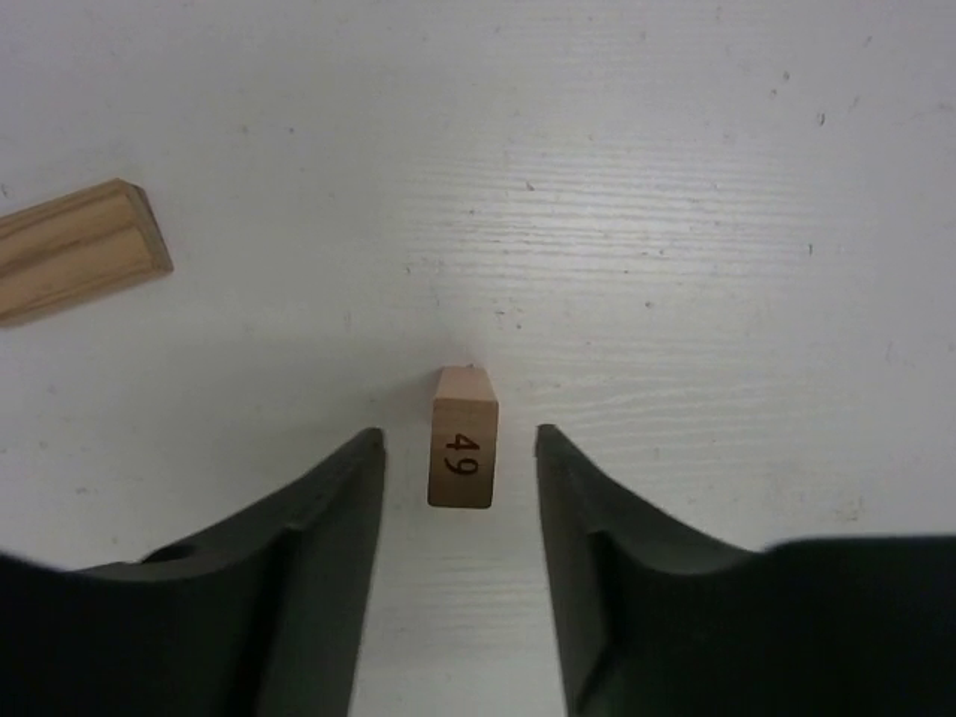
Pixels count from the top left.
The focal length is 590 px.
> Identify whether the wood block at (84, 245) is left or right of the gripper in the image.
For the wood block at (84, 245), it's left.
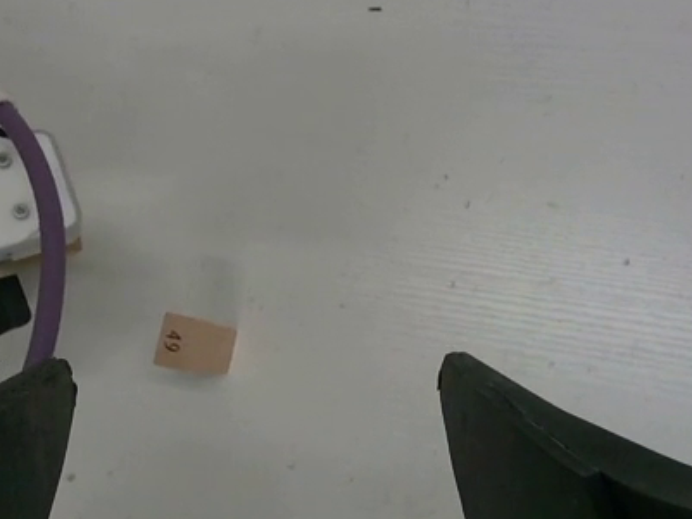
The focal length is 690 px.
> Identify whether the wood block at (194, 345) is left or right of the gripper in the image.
For the wood block at (194, 345), it's left.
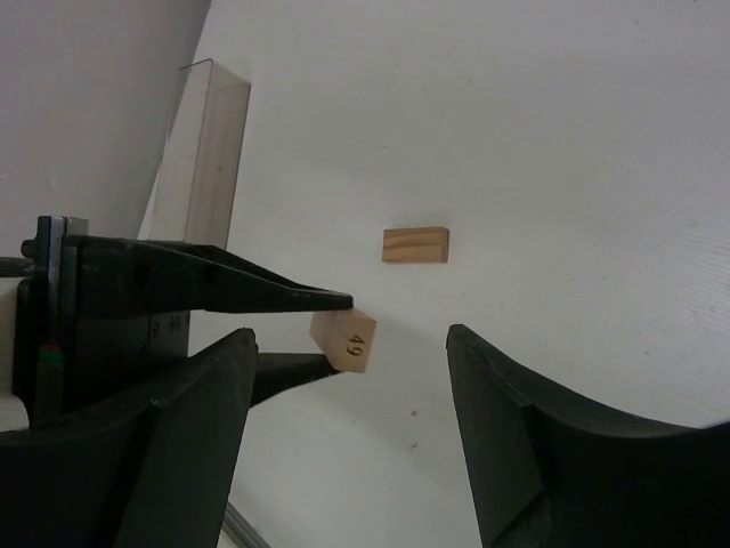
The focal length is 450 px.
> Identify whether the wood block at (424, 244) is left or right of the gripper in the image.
For the wood block at (424, 244), it's right.
